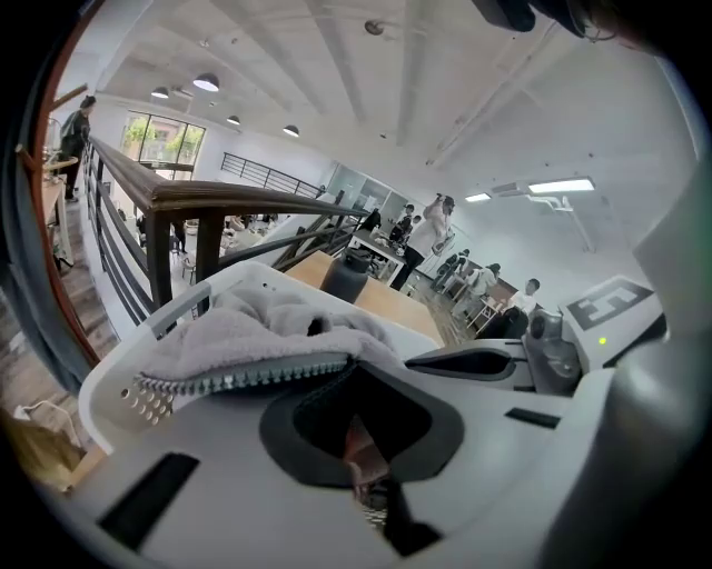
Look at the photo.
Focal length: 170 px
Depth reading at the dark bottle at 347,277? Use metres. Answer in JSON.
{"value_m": 0.505}

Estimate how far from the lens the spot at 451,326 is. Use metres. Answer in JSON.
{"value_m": 3.231}

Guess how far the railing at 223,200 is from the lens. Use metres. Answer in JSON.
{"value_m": 0.318}

